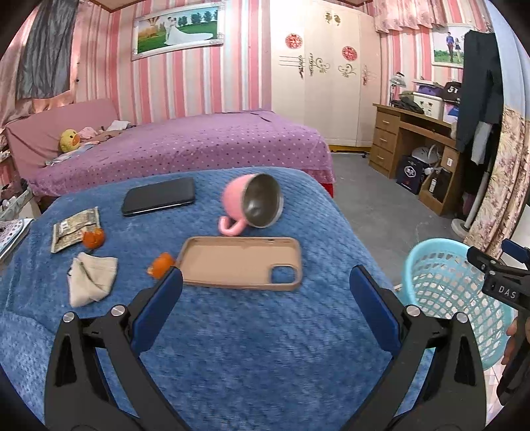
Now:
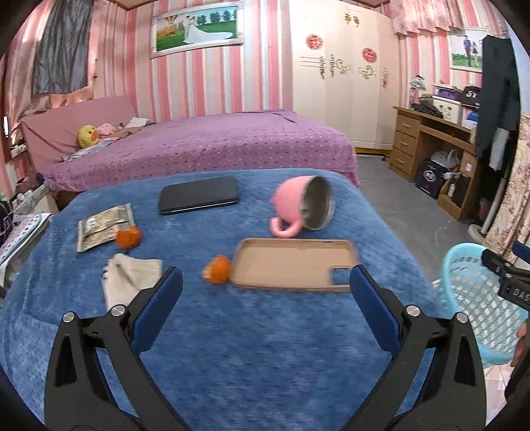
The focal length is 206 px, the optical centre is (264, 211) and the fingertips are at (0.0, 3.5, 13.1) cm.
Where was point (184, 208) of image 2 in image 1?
[144, 209]
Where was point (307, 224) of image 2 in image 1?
[251, 222]
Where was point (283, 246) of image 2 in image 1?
[227, 244]
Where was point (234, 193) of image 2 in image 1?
[191, 193]
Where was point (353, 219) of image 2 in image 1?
[304, 216]
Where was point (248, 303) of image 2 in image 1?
[187, 299]
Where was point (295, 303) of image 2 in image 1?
[232, 300]
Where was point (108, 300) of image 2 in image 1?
[71, 295]
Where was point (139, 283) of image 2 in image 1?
[96, 278]
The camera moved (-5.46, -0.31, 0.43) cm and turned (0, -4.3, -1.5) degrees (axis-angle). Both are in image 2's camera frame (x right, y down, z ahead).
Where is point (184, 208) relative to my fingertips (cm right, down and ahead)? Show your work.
Match in image 1: (144, 209)
Lens distortion: too large to triangulate
Depth ≈ 34.1 cm
Right of the camera ≈ -14.1 cm
Down from the camera ≈ -0.5 cm
From the fingertips = (right, down, depth) − fingertips = (-14.1, -0.5, 34.1) − (0.0, 3.5, 13.1) = (-14.1, -4.0, 21.0) cm
Between the fingers? no
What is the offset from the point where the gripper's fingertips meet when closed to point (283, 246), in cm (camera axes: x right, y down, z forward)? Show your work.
Match in image 1: (227, 244)
Lens distortion: small
Without the rotation = (227, 244) rotated by (0, 4.3, 1.5) degrees = (242, 243)
Disparity in x = 242 − 283 = -41 px
Pixels from centre = 242 − 264 = -22 px
Depth = (focal length × move right − pixels from centre × move ahead) / disparity = (206 × (-5.46) − (-22) × 0.43) / (-41) = (-1124.76 − (-9.46)) / (-41) = -1115.3 / (-41) = 27.2 cm
Right of the camera = (x − centre x) × depth / focal length = (283 − 264) × 27.2 / 206 = 2.5 cm
Down from the camera = (y − centre y) × depth / focal length = (246 − 211) × 27.2 / 206 = 4.6 cm
From the fingertips = (right, down, depth) − fingertips = (2.5, 4.6, 27.2) − (0.0, 3.5, 13.1) = (2.5, 1.1, 14.1) cm
Between the fingers? no
